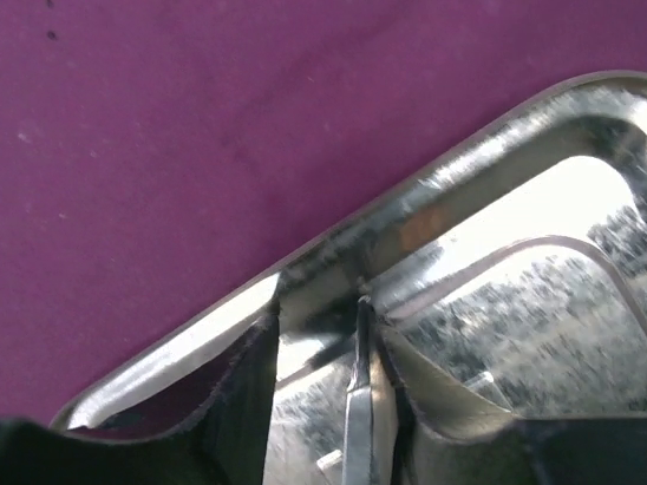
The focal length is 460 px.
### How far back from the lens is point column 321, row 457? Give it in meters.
0.163

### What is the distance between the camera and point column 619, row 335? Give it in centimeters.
13.8

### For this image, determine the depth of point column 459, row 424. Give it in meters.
0.066

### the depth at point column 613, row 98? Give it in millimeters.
121

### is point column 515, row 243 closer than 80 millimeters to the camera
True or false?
false

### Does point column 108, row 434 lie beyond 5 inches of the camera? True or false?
false

